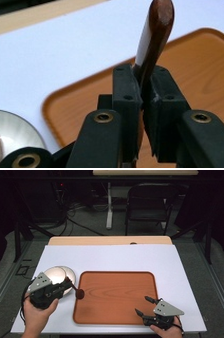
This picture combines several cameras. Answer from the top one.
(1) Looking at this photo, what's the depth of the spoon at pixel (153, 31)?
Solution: 3.1 in
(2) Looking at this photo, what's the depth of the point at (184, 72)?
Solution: 15.4 in
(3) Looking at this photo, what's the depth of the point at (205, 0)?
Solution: 23.0 in
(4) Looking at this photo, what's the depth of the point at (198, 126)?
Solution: 2.7 in
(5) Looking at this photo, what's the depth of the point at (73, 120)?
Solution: 12.4 in
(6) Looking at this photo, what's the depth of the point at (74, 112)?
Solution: 12.8 in
